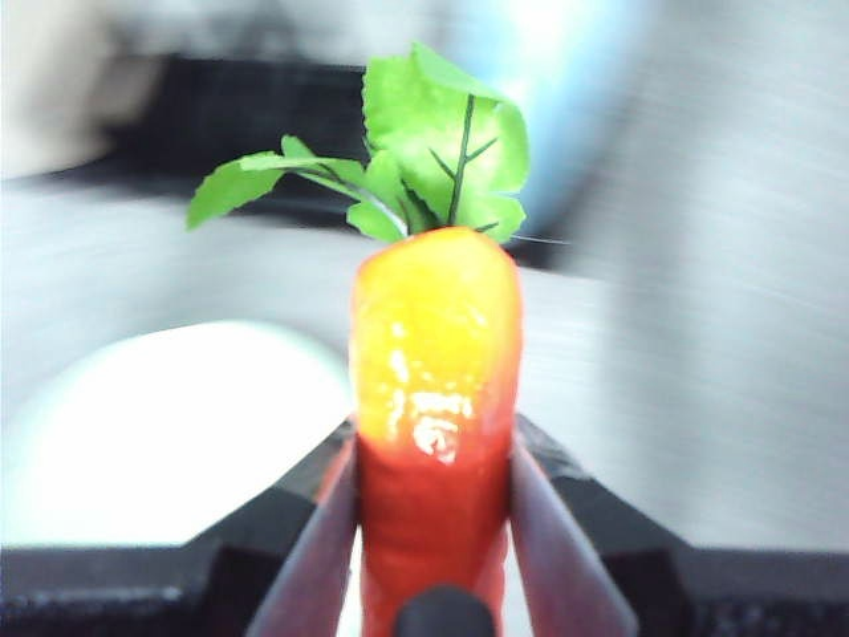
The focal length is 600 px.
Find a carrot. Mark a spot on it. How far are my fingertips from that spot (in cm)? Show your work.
Where the fingertips would meet: pixel (434, 432), depth ≈ 13.4 cm
Carrot: pixel (438, 304), depth ≈ 10.4 cm
Forward = object depth - fingertip depth = 10.4 - 13.4 = -3.0 cm
Right of the fingertips ≈ 0.1 cm
Down from the fingertips ≈ -2.8 cm
Distance = √(forward² + right² + down²) = √((-3.0)² + 0.1² + (-2.8)²) = 4.1 cm
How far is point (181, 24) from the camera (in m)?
0.440
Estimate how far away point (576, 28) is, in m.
0.378
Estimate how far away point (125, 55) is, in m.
0.377
